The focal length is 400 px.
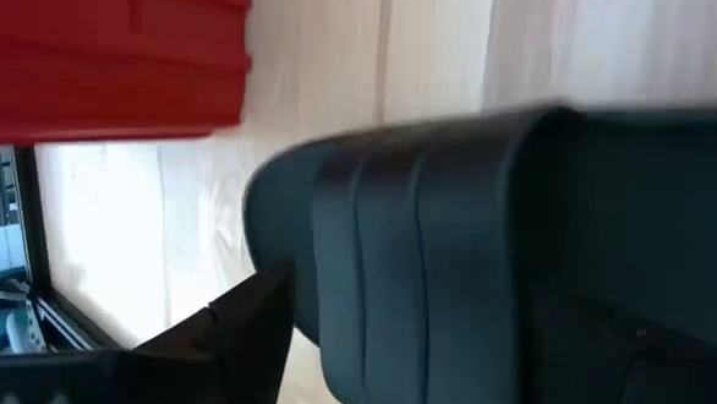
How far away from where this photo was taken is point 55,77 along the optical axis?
0.151m

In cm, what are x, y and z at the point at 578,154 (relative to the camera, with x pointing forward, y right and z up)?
(11.2, 6.2, 1.3)

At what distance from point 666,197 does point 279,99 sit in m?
0.157

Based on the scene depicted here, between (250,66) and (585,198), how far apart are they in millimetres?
167

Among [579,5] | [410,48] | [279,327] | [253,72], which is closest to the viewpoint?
[279,327]

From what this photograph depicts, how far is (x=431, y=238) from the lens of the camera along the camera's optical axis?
10.3cm

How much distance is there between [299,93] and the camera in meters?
0.184

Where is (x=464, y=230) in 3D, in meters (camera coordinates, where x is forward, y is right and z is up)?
(0.097, 0.026, -0.007)

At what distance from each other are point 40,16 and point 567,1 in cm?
17.9

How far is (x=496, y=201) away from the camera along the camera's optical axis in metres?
0.091

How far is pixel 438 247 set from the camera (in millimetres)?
102

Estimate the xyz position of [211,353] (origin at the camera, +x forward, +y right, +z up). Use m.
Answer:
(0.058, -0.022, -0.022)

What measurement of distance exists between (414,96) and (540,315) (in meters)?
0.093

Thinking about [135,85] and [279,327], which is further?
[135,85]

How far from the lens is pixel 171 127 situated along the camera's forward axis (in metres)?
0.191

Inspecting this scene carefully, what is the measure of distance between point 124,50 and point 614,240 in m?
0.194

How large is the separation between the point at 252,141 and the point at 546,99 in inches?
5.62

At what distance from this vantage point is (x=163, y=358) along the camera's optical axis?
4.5cm

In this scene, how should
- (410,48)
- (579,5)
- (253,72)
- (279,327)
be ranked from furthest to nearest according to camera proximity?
(253,72)
(410,48)
(579,5)
(279,327)

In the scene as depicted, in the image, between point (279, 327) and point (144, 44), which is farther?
point (144, 44)

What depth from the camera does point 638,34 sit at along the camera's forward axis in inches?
4.12

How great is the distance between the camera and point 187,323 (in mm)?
69

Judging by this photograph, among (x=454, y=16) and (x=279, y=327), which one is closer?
(x=279, y=327)
